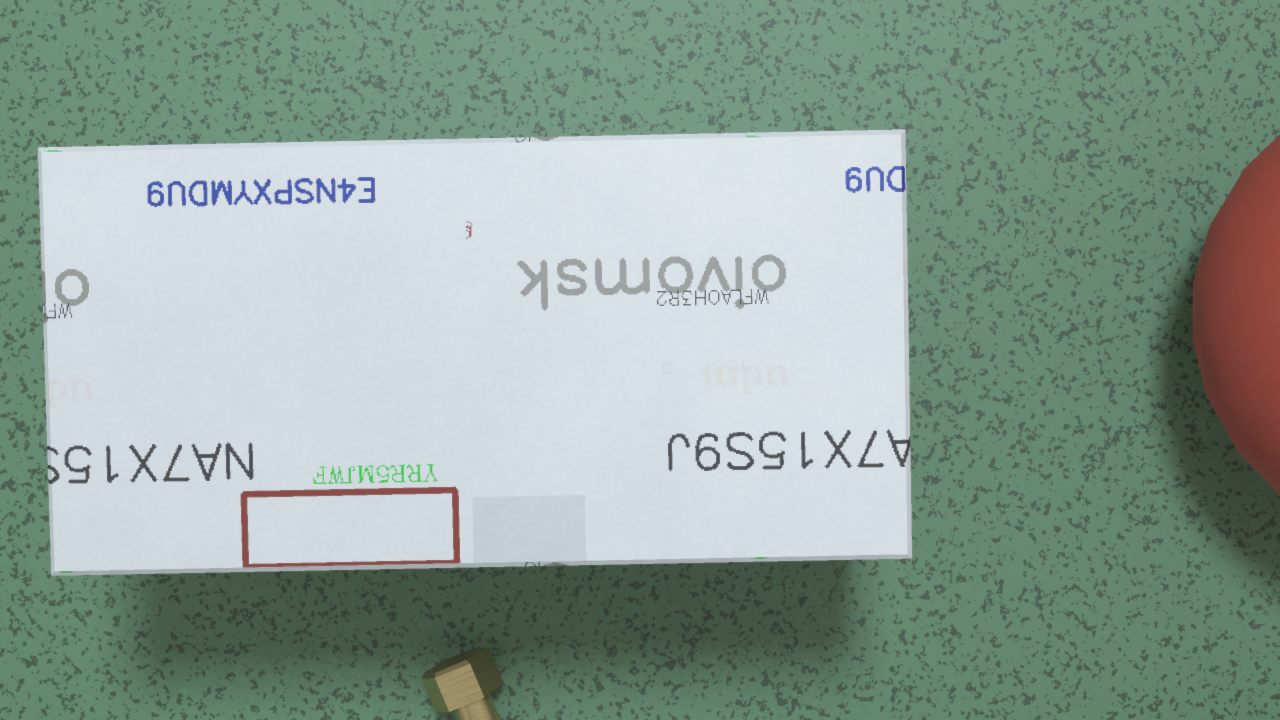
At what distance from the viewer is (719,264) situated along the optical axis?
285mm

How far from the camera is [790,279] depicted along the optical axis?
28.5cm

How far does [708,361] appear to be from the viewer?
0.936 ft

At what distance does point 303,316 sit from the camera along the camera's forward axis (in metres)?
0.28

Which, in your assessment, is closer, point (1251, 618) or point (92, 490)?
point (92, 490)

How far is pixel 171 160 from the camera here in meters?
0.28

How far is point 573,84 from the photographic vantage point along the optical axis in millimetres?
362

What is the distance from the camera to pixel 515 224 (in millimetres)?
285

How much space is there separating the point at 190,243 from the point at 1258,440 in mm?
180

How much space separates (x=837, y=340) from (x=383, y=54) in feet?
0.41

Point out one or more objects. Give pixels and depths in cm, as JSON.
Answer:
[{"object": "box", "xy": [476, 352], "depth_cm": 28.5}]

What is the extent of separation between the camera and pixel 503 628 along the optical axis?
366 mm

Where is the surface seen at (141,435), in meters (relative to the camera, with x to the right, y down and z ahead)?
(-0.076, 0.012, 0.286)

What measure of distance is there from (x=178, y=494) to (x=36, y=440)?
0.09 metres

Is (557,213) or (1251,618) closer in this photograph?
(557,213)

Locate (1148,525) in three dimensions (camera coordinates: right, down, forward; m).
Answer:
(0.100, 0.032, 0.365)

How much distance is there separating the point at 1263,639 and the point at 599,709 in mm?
131

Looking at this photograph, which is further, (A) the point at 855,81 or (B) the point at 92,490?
(A) the point at 855,81
